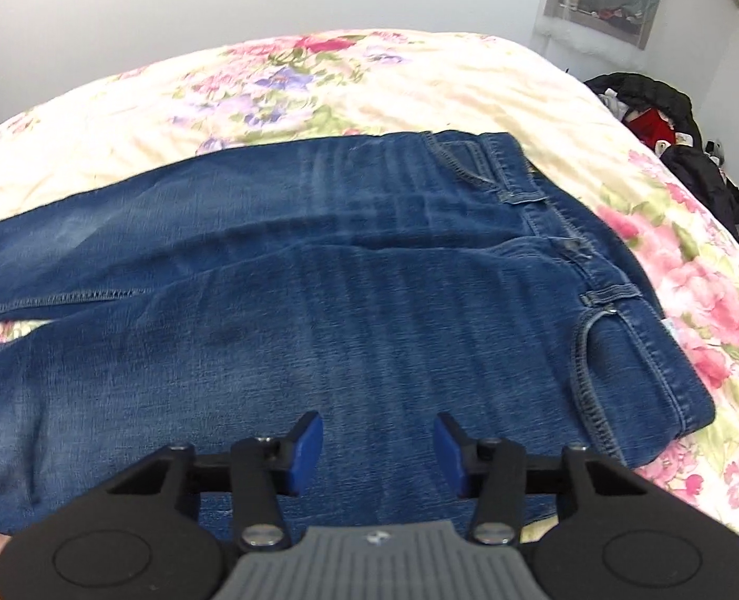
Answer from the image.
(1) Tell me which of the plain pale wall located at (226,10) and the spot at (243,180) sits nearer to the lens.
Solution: spot at (243,180)
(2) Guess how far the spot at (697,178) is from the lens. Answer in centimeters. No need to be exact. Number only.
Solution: 115
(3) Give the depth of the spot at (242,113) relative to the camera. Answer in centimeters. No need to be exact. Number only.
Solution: 48
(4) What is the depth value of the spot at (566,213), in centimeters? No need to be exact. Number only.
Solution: 36
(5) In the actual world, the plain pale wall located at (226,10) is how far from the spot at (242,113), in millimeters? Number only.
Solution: 1460
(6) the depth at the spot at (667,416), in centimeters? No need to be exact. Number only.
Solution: 20
